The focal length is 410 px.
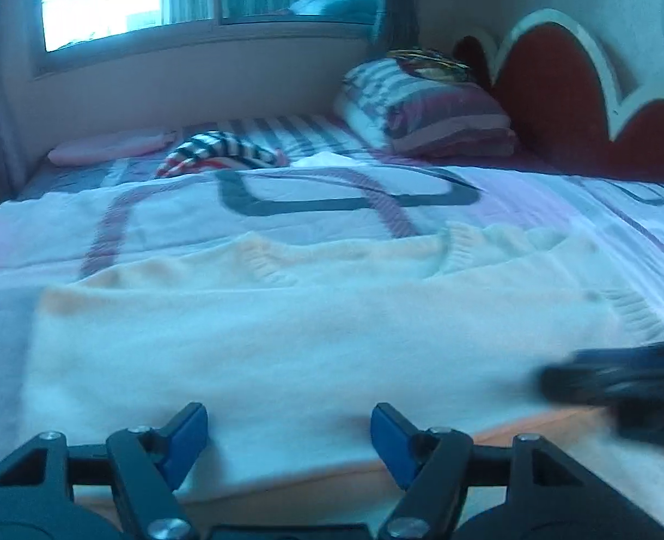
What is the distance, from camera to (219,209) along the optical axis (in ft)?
1.05

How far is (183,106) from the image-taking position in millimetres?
1579

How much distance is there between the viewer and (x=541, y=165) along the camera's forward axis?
4.304 feet

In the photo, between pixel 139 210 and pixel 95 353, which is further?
pixel 139 210

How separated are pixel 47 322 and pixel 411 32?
1941 millimetres

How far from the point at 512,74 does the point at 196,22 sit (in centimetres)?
132.2

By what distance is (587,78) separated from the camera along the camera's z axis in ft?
3.48

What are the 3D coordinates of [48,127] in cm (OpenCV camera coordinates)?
(-120.7, -67.2, 137.9)

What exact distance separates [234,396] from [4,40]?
194.9 centimetres

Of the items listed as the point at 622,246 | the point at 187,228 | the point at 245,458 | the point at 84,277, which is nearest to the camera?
the point at 245,458

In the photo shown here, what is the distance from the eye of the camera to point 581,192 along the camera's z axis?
44.4 cm

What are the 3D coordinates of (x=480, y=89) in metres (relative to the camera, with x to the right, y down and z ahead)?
(0.540, -0.658, 1.288)

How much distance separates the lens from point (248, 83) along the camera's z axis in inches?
64.18

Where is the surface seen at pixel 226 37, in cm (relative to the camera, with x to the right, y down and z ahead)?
(-42.4, -102.4, 150.7)

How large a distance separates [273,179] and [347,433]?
0.913 feet

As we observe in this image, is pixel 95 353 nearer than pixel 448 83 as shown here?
Yes

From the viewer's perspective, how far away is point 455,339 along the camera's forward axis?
20.4 cm

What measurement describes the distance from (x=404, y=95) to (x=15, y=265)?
4.249 feet

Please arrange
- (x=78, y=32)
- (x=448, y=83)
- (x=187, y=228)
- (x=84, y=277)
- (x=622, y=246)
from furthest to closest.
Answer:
(x=78, y=32)
(x=448, y=83)
(x=622, y=246)
(x=187, y=228)
(x=84, y=277)

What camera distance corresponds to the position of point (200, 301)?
8.40 inches

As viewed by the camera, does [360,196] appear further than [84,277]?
Yes

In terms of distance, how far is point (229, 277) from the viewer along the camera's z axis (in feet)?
0.79

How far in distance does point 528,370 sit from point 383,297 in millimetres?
90
